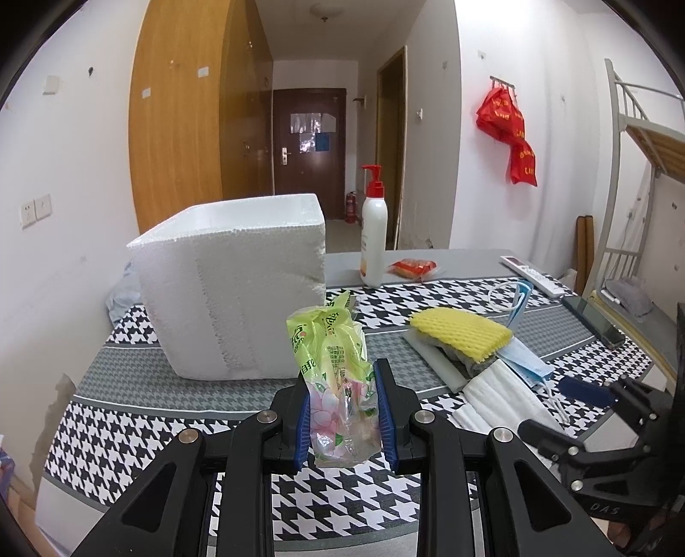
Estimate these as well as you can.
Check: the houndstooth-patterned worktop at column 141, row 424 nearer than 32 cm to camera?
Yes.

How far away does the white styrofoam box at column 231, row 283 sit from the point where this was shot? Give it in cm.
Roughly 20.0 cm.

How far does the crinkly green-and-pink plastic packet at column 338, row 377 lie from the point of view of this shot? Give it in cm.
Roughly 11.0 cm.

